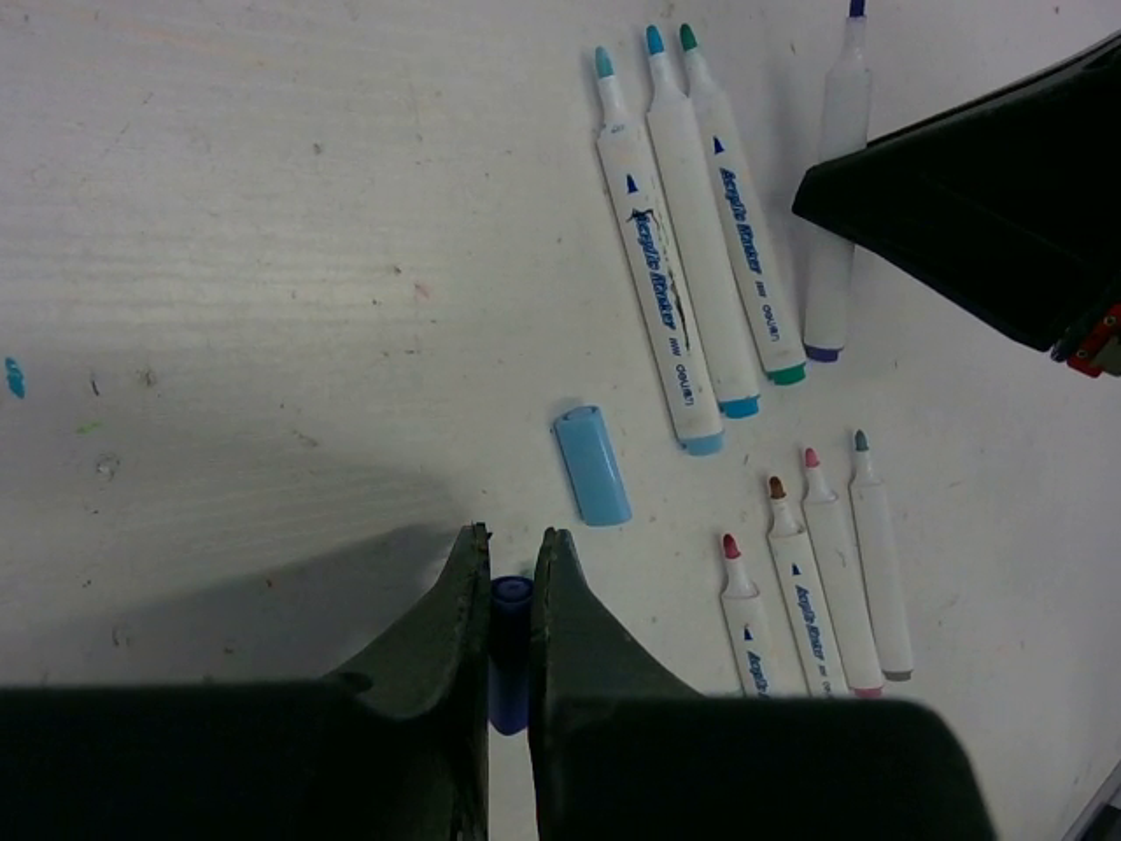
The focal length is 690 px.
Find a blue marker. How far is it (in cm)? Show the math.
Pixel: (624, 149)
Edges: (597, 52), (708, 454)
Span in the image = √((708 − 597)² + (454 − 52)²) = 417 px
Physical span ≈ 11.2 cm
Distance = focal length × physical span ÷ span in the image = 690 × 11.2 ÷ 417 = 18.5 cm
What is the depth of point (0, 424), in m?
0.108
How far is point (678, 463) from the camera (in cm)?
20.4
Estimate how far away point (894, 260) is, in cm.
18.5
